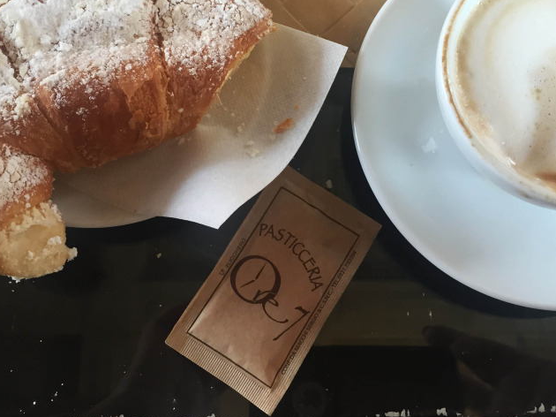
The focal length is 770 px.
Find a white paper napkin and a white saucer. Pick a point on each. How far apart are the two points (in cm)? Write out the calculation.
White paper napkin: pixel (216, 139), depth ≈ 30.4 cm
White saucer: pixel (482, 208), depth ≈ 29.2 cm
Difference in the image plane ≈ 10.5 cm
Depth difference = 30.4 - 29.2 = 1.2 cm
Straight-line distance = √(difference in the image plane² + depth difference²) = √(10.5² + 1.2²) = 10.6 cm
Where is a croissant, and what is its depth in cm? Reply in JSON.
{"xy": [55, 93], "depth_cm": 26.5}
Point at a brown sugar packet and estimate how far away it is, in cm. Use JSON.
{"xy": [274, 289], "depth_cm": 29.9}
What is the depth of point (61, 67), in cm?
26.8
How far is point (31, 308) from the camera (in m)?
0.301
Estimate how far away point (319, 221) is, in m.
0.308
